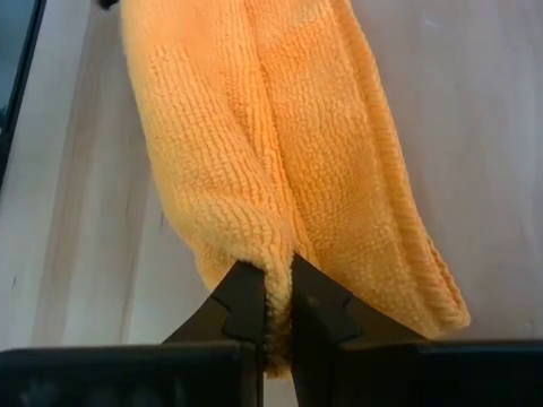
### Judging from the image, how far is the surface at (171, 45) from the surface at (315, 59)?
roughly 5.1 centimetres

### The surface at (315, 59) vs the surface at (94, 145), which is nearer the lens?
the surface at (315, 59)

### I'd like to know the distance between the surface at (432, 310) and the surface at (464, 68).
roughly 7.0 centimetres

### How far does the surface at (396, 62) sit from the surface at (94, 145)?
roughly 15.3 centimetres

